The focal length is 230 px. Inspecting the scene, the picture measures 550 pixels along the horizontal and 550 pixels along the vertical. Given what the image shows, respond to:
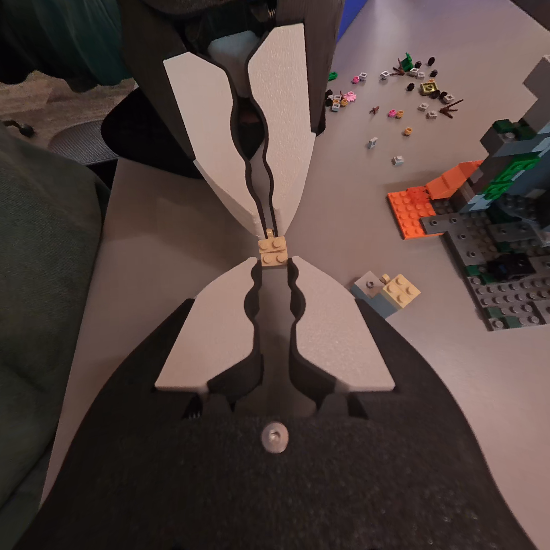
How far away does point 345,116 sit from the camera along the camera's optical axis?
0.263 meters

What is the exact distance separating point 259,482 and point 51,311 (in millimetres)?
195

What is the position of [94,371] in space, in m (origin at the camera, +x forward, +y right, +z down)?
(0.167, -0.130, 0.070)

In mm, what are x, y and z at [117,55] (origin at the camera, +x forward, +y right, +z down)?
(209, -143, -199)

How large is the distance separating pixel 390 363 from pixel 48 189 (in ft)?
0.879

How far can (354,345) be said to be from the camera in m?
0.075

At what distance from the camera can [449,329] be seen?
0.163 metres

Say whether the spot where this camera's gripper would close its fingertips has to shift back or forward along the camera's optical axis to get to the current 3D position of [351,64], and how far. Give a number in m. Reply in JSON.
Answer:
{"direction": "forward", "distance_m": 0.160}

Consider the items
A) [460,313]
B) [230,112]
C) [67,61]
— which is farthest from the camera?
[67,61]

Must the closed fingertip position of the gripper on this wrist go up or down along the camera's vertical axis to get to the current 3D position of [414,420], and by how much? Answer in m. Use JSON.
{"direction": "down", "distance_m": 0.044}

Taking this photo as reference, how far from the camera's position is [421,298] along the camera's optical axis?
17.3cm

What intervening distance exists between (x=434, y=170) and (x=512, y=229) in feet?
0.271

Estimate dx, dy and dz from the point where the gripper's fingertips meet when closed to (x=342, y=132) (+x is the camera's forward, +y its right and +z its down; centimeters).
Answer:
(10.8, 7.3, -14.7)

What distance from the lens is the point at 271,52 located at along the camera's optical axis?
100mm

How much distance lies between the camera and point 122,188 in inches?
9.43

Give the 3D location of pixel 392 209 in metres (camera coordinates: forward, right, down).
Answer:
(0.204, 0.104, -0.058)

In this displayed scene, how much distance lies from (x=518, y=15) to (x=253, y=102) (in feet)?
1.652

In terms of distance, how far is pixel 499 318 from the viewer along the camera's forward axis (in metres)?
0.160

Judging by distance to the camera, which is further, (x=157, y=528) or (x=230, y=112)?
(x=230, y=112)

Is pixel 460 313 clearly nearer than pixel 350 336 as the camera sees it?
No

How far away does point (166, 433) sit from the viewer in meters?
0.050

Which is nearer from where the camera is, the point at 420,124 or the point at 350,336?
the point at 350,336

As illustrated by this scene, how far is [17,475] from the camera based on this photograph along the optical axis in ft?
0.469

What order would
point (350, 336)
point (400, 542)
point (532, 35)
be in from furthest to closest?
point (532, 35), point (350, 336), point (400, 542)

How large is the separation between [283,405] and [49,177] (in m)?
0.265

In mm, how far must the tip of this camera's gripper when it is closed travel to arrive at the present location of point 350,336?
77

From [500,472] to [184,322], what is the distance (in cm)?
19.1
